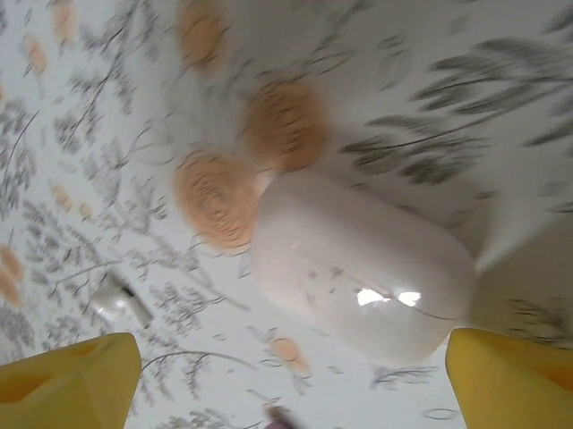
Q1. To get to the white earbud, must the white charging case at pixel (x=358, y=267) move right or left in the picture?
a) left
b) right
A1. a

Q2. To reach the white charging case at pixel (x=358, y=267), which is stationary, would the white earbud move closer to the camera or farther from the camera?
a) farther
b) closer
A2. b

